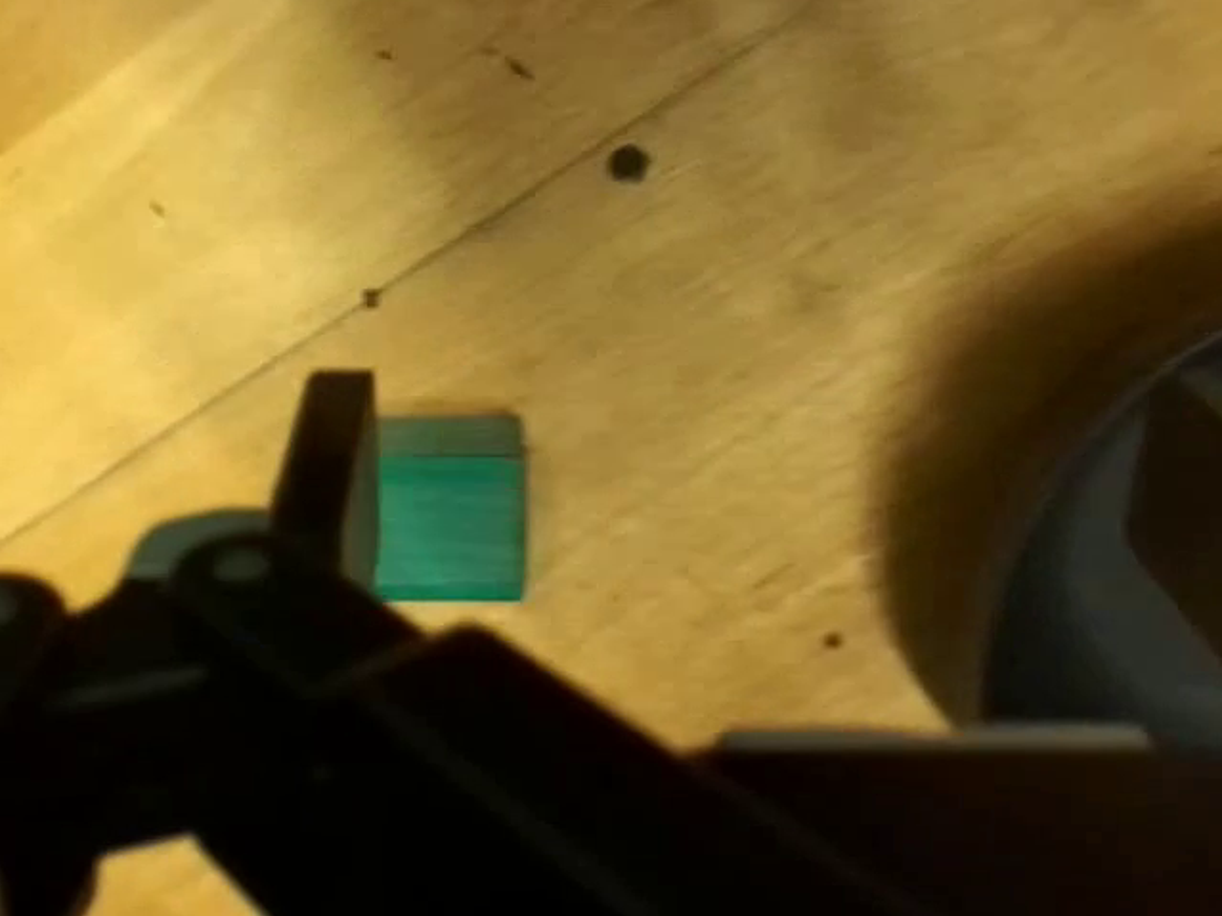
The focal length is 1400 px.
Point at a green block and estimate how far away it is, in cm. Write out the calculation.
Pixel: (450, 458)
Opposite edges: (450, 417), (450, 599)
Size in pixels = 599 − 417 = 182 px
Actual size ≈ 4.7 cm
Depth = focal length × actual size / size in pixels = 1400 × 4.7 / 182 = 36.2 cm
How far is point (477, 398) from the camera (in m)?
0.356
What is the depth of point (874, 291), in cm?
34.8
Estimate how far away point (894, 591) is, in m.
0.371
